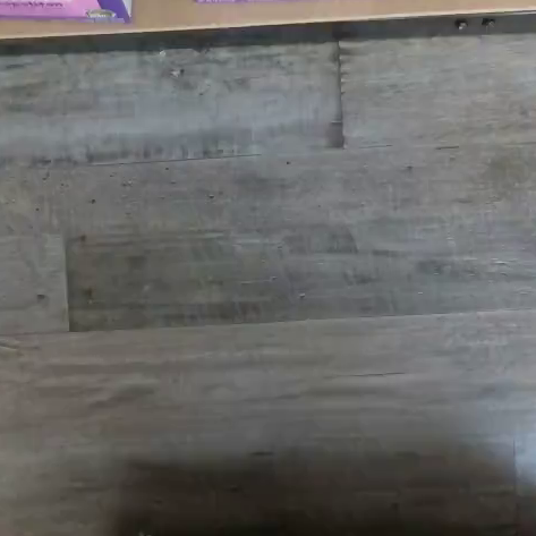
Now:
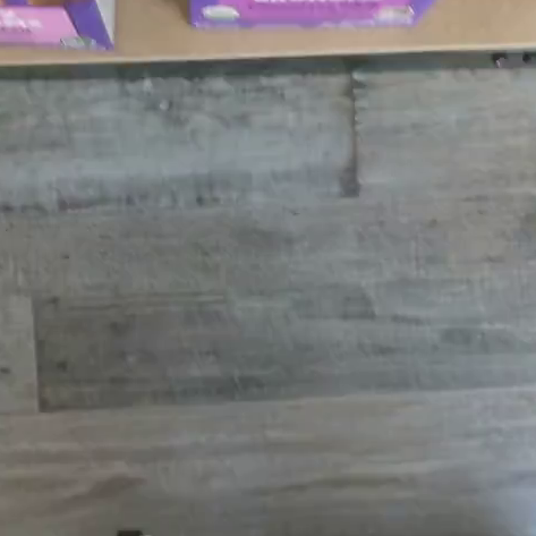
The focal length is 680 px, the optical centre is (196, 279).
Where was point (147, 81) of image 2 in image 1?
[162, 51]
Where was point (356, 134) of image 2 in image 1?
[341, 94]
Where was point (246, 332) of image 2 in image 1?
[245, 265]
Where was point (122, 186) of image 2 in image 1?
[140, 141]
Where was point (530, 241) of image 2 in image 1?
[495, 185]
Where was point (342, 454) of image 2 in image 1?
[328, 370]
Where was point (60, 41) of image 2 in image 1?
[86, 13]
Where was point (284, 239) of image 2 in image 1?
[279, 185]
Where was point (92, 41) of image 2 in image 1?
[113, 14]
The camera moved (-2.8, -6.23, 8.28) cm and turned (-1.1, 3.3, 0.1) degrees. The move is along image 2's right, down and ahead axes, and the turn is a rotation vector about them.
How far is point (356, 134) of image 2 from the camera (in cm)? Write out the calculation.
In image 1: (341, 94)
Lens distortion: small
Without the rotation = (341, 94) rotated by (1.1, -3.3, -0.1) degrees = (301, 82)
Shift in x = 301 - 356 = -55 px
Pixels from centre = 301 - 196 = 105 px
Depth = (focal length · move right - pixels from centre · move ahead) / shift = (680 · (-2.8) - 105 · 8.28) / (-55) = (-1904 - 869.4) / (-55) = -2773.4 / (-55) = 50.4 cm
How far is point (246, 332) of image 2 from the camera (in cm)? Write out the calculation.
In image 1: (245, 265)
Lens distortion: small
Without the rotation = (245, 265) rotated by (1.1, -3.3, -0.1) degrees = (206, 252)
Shift in y = 252 - 332 = -80 px
Pixels from centre = 252 - 279 = -27 px
Depth = (focal length · move down - pixels from centre · move ahead) / shift = (680 · (-6.23) - (-27) · 8.28) / (-80) = (-4236.4 - (-223.56)) / (-80) = -4012.84 / (-80) = 50.2 cm
